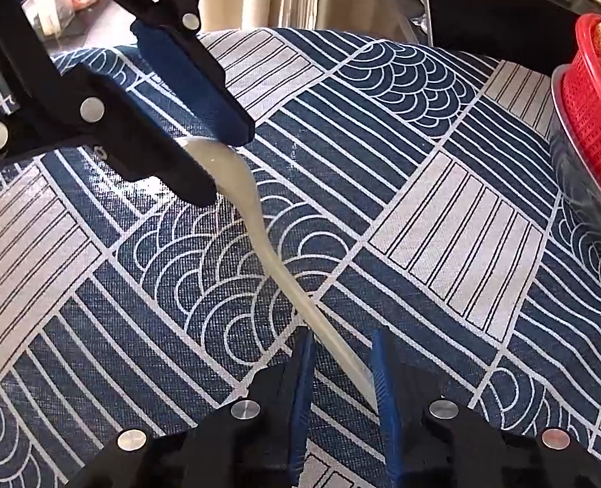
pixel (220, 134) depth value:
136mm
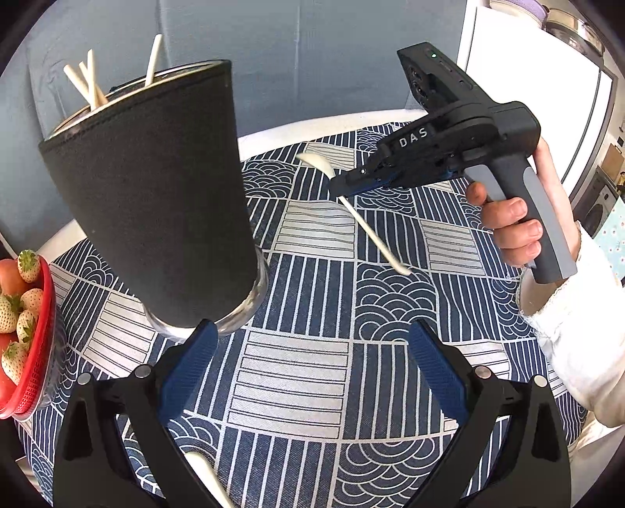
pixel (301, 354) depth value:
157mm
